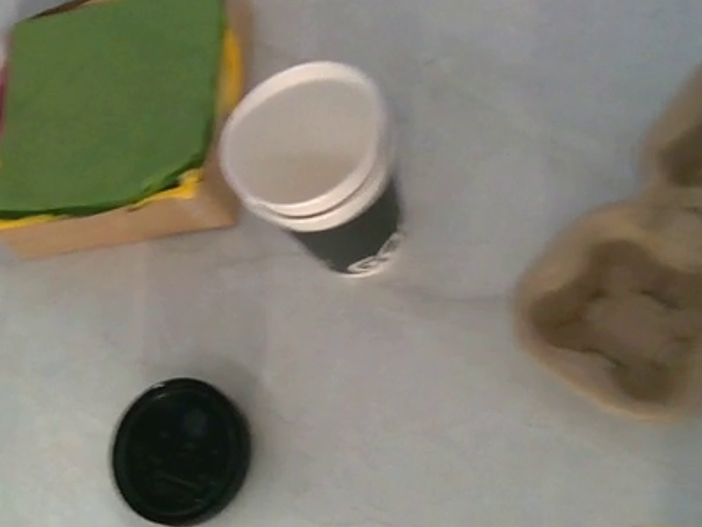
How much is the width of the black lid @ (183, 440)? Spell it out.
nine centimetres
How far does the green sheet @ (113, 83) sit from the cup @ (308, 155)? Spell it out.
twenty-two centimetres
closest to cam between the black lid @ (183, 440) and the green sheet @ (113, 83)?
the black lid
